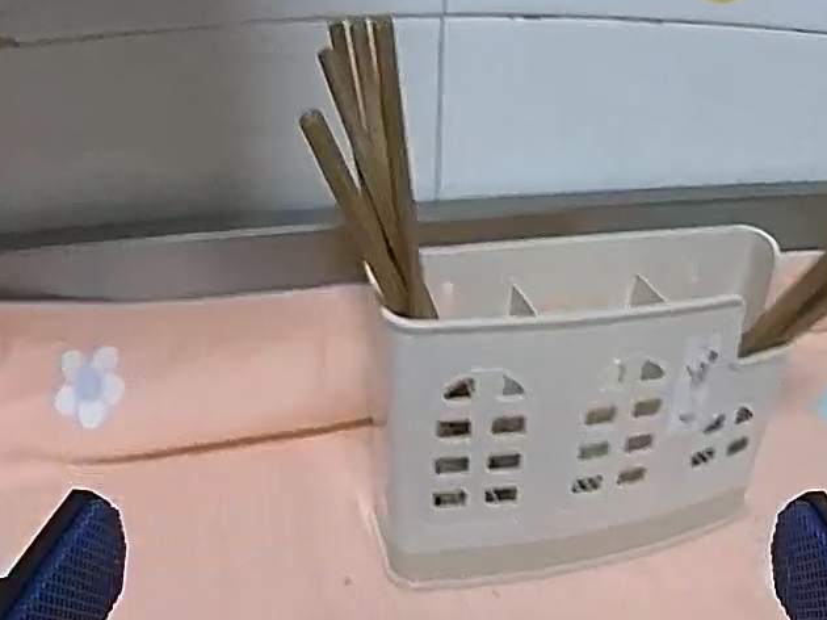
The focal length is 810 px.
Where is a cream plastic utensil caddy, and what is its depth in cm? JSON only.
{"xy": [574, 415], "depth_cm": 32.5}
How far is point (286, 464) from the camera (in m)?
0.427
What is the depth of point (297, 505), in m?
0.399
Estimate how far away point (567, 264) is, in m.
0.366
